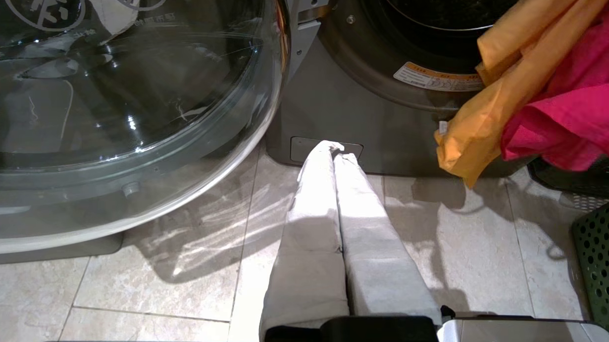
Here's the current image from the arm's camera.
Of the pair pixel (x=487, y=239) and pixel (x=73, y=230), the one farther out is pixel (x=487, y=239).
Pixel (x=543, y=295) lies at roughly 739 mm from the camera.
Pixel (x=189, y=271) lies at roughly 720 mm from the camera.
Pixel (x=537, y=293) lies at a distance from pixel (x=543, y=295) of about 13 mm.
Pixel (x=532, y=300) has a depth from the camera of 731 mm.
